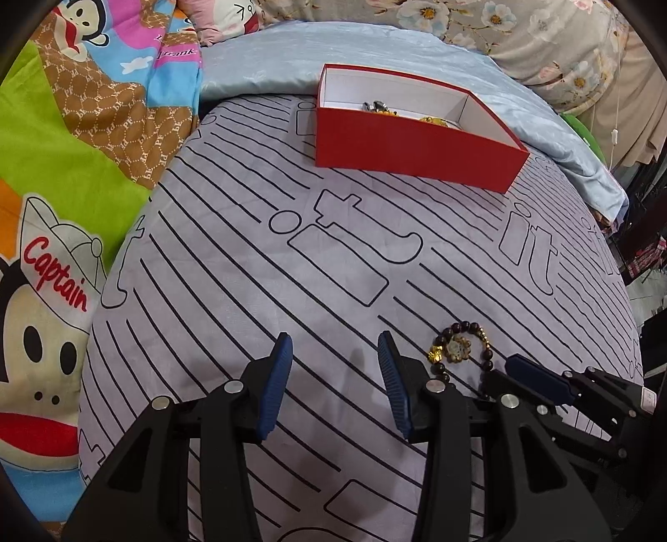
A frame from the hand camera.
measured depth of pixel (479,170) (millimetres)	226
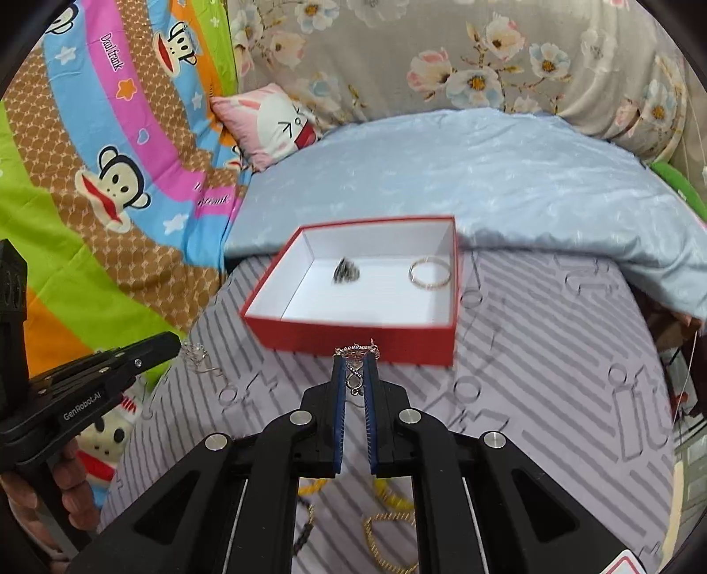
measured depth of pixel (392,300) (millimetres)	338
